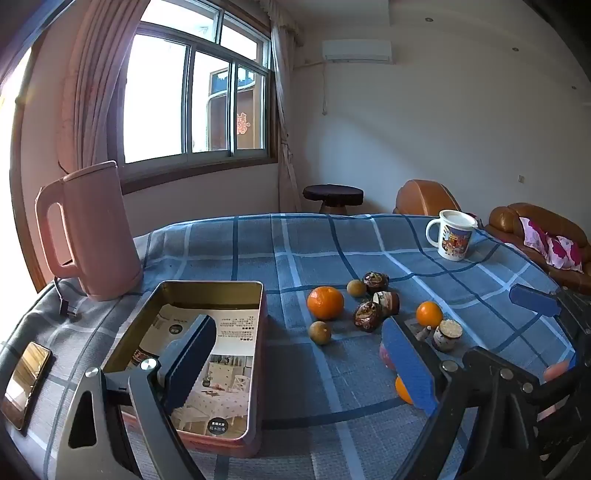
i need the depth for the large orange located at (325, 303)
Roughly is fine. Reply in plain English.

Estimated at 28 cm.

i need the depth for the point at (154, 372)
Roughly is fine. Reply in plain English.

Estimated at 6 cm.

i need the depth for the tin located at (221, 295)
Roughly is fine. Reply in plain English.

Estimated at 29 cm.

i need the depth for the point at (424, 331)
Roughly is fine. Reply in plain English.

Estimated at 19 cm.

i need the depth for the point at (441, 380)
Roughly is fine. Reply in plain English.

Estimated at 6 cm.

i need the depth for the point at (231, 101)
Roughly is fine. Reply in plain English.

Estimated at 155 cm.

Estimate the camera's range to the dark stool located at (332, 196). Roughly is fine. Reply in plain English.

It's roughly 211 cm from the lens.

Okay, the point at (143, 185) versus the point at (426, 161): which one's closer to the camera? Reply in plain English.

Closer: the point at (143, 185)

